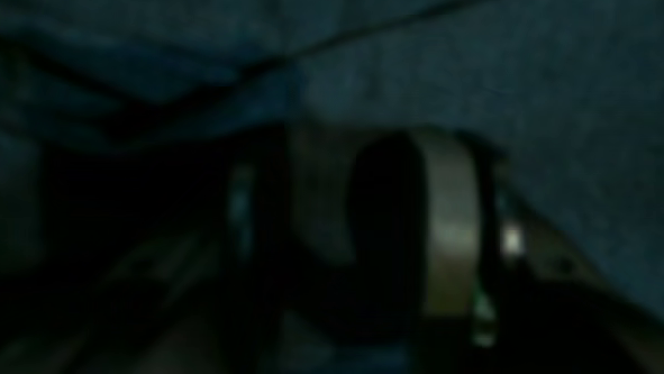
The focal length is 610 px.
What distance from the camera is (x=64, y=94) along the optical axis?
11.3 cm

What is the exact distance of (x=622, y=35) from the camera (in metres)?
0.119

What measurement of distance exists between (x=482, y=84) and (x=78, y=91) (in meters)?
0.075

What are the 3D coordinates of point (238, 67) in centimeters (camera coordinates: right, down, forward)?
(-1.7, -2.2, 11.5)

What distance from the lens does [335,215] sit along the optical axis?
0.118m

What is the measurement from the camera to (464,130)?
11.9 cm

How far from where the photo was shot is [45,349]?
6.9cm

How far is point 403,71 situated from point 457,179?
0.032 metres

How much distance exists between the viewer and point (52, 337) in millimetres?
71

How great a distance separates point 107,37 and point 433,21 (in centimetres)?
5.9

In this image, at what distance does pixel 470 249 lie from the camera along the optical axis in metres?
0.088

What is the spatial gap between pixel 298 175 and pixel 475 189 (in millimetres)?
37

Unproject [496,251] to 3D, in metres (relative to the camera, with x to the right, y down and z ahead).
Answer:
(0.024, 0.009, 0.086)

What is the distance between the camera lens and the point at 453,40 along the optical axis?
0.382 feet

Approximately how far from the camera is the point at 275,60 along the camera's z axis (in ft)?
0.377

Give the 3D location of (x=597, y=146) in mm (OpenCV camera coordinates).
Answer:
(54, -8, 122)

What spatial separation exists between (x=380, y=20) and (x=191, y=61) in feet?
0.119
